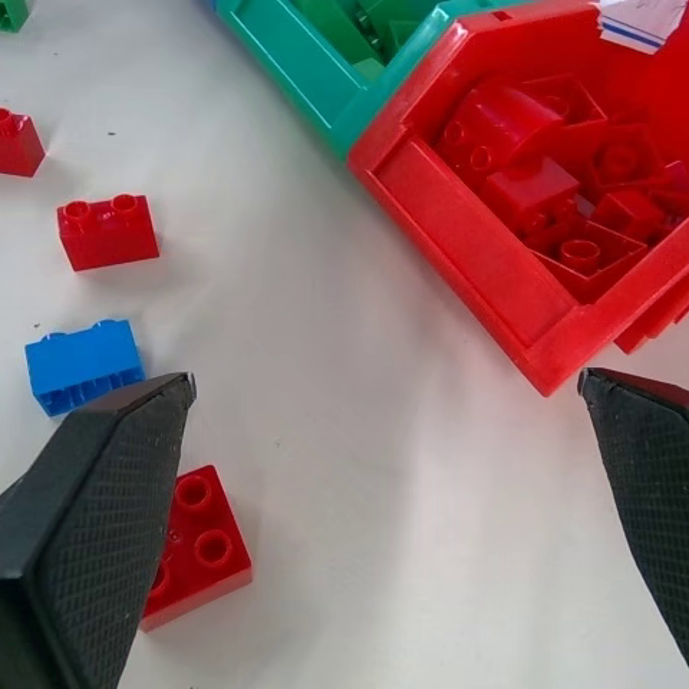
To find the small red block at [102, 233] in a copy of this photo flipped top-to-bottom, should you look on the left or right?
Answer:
left
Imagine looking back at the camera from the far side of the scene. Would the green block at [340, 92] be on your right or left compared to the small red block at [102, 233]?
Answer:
left
